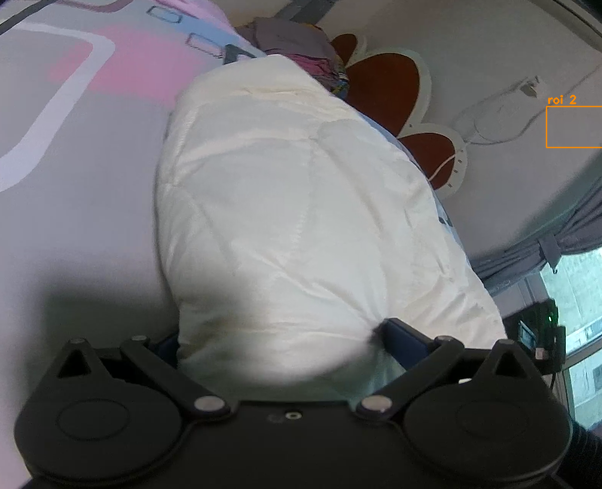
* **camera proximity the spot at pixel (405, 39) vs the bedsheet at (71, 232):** bedsheet at (71, 232)
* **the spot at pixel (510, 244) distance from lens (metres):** 0.91
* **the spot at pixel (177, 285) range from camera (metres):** 0.12
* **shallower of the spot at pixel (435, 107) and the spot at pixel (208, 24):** spot at pixel (208, 24)
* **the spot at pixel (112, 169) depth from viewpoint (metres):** 0.15
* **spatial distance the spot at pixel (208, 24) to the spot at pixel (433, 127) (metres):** 1.08
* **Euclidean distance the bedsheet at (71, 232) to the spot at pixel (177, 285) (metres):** 0.07
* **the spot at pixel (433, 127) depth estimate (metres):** 1.15
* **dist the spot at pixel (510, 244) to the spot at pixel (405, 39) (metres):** 1.31
